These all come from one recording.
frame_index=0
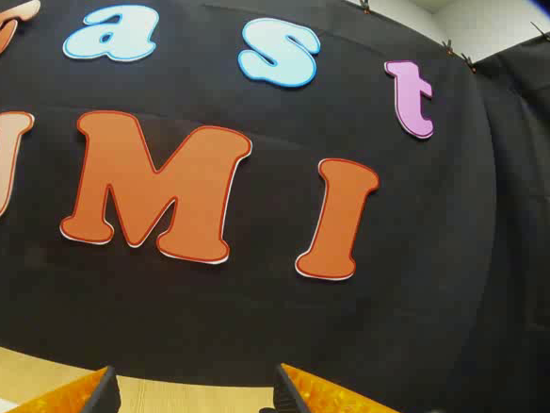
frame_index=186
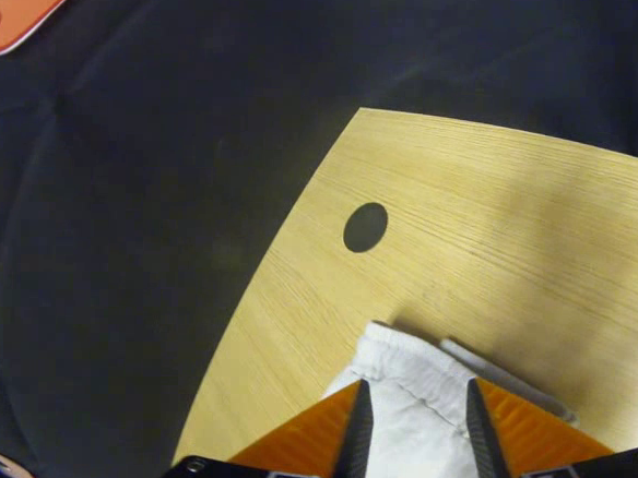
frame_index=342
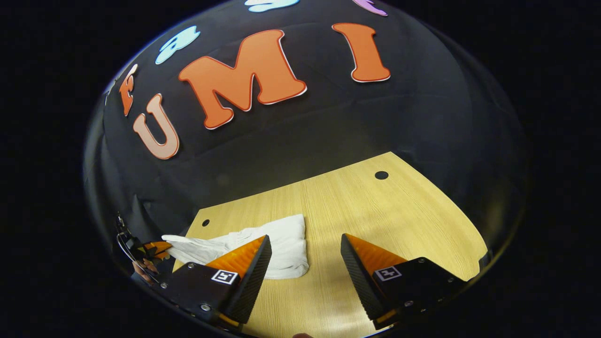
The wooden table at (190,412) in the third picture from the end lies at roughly 48.5 cm from the camera.
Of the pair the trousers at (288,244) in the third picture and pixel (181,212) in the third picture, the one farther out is pixel (181,212) in the third picture.
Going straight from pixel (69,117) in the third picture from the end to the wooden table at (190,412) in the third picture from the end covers 75.7 cm.
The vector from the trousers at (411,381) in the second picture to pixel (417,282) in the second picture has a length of 9.6 cm.
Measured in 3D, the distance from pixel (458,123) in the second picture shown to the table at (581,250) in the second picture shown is 20.4 cm.
